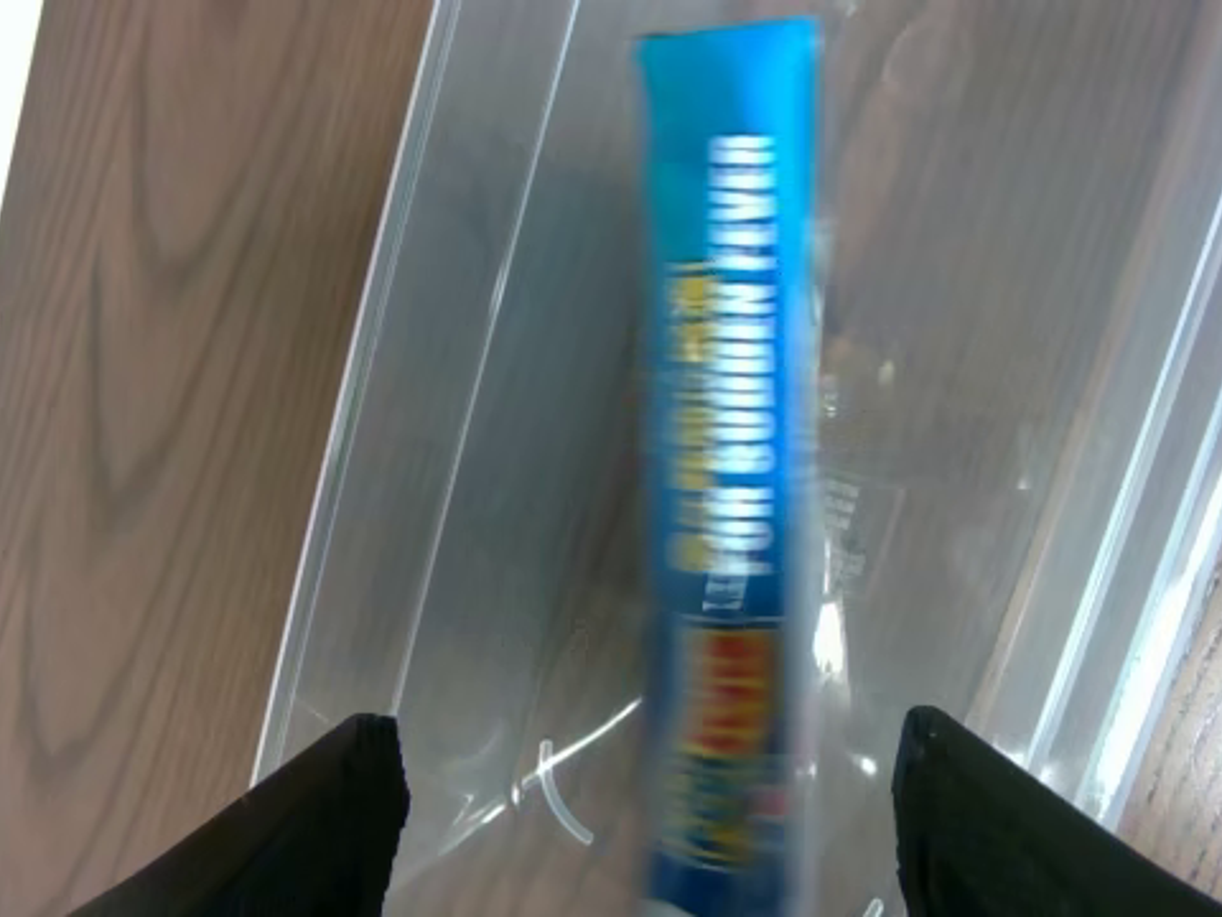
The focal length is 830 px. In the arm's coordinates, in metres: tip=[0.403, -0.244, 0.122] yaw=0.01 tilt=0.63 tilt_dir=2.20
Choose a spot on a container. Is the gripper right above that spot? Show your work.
Container: at (1088, 151)
Where the gripper would land: (816, 610)
Error right in the image: about 0.064 m
Error up in the image: about 0.110 m
Image right, in the arm's axes = (cos(yaw), sin(yaw)) = (cos(0.01), sin(0.01)) = (1.000, 0.010)
Image up, in the arm's axes = (-sin(yaw), cos(yaw)) = (-0.010, 1.000)
Move = error right * image right + error up * image up = 0.064 * (1.000, 0.010) + 0.110 * (-0.010, 1.000) = (0.063, 0.111) m
New position = tip + move = (0.403, -0.244) + (0.063, 0.111) = (0.466, -0.133) m
Distance to move = sqrt(0.063^2 + 0.111^2) = 0.128 m
Lined up (within 0.02 m)? 0.128 >= 0.02, so no
